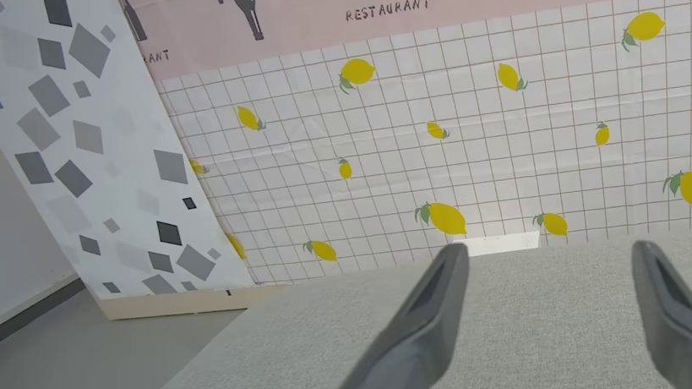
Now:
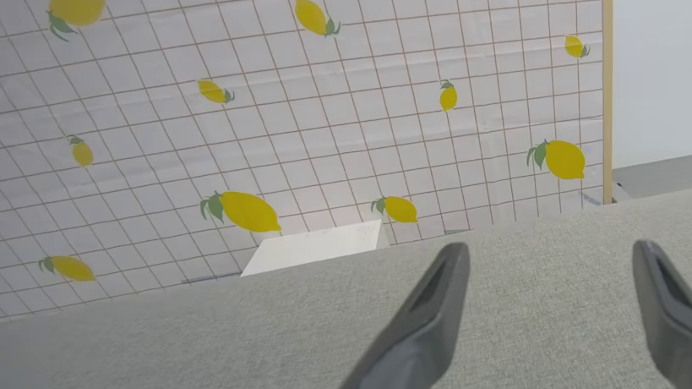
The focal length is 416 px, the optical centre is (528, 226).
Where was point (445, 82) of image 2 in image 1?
[601, 123]
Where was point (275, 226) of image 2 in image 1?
[462, 230]
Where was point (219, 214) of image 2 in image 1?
[426, 218]
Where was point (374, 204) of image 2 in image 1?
[536, 218]
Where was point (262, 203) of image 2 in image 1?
[456, 212]
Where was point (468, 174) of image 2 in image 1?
[612, 198]
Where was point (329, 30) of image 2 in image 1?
[519, 86]
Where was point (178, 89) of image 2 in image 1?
[413, 128]
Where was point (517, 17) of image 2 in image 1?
[664, 70]
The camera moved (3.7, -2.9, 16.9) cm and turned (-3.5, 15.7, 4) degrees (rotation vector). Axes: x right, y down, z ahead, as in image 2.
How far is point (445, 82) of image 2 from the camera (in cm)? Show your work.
In image 1: (601, 123)
Lens distortion: small
Without the rotation = (601, 123) rotated by (3.5, -15.7, -4) degrees = (478, 95)
Shift in x = 478 − 445 = 33 px
Pixels from centre = 478 − 528 = -50 px
Depth = (focal length × move right − pixels from centre × move ahead) ÷ shift = (416 × 3.7 − (-50) × 16.9) ÷ 33 = (1539.2 − (-845)) ÷ 33 = 2384.2 ÷ 33 = 72.2 cm
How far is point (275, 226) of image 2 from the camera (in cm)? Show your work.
In image 1: (462, 230)
Lens distortion: small
Without the rotation = (462, 230) rotated by (3.5, -15.7, -4) degrees = (336, 213)
Shift in x = 336 − 275 = 61 px
Pixels from centre = 336 − 528 = -192 px
Depth = (focal length × move right − pixels from centre × move ahead) ÷ shift = (416 × 3.7 − (-192) × 16.9) ÷ 61 = (1539.2 − (-3244.8)) ÷ 61 = 4784 ÷ 61 = 78.4 cm
